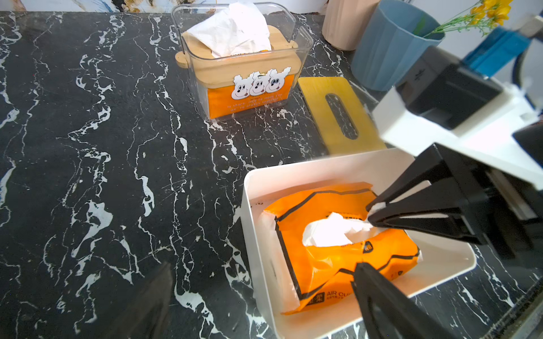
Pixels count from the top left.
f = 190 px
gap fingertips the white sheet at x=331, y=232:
9.0 cm
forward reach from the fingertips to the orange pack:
4.3 cm
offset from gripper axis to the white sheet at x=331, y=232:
Right: 5.8 cm, then down: 3.5 cm
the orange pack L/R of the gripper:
Right
